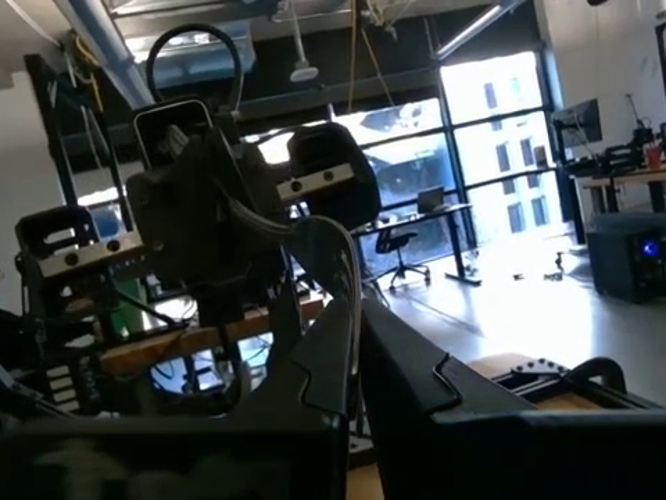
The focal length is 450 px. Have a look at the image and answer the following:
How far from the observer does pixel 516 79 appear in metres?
5.147

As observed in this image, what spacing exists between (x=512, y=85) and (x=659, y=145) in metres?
2.107

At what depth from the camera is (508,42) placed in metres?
5.089

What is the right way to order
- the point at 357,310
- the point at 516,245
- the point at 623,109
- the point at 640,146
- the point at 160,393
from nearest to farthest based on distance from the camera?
1. the point at 357,310
2. the point at 160,393
3. the point at 640,146
4. the point at 623,109
5. the point at 516,245

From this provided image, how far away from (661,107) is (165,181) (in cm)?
484.5

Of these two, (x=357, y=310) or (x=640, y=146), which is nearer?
(x=357, y=310)

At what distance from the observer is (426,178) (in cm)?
513.5

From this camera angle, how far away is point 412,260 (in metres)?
5.017

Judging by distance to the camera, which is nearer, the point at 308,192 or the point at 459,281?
the point at 308,192

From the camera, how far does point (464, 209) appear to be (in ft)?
15.084

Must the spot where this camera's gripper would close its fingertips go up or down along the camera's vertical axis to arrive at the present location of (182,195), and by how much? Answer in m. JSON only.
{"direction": "up", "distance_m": 0.042}

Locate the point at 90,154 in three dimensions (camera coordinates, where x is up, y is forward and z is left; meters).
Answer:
(0.991, 4.600, 2.528)

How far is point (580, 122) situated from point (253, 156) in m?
4.312

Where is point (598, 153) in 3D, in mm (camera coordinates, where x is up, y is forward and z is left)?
(799, 3782, -2199)

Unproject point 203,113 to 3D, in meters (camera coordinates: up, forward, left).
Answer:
(0.082, 0.268, 0.078)

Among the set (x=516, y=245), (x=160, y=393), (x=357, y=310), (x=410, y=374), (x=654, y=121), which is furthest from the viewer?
(x=516, y=245)

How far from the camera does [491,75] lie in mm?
5110

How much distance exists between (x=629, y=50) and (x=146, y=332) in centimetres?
507.6

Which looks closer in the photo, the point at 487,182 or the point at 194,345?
the point at 194,345

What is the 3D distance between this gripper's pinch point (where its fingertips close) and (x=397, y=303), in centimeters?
436.6

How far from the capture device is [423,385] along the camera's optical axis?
0.218 ft

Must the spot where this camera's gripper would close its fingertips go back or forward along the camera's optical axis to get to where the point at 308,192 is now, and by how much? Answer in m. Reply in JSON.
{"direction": "forward", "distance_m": 0.140}

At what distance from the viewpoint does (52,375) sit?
150.6 centimetres

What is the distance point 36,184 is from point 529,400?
4.015 metres

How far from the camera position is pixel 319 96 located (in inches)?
191.18

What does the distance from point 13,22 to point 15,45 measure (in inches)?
10.86

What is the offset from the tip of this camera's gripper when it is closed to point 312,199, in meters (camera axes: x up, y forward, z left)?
(0.046, 0.146, 0.018)
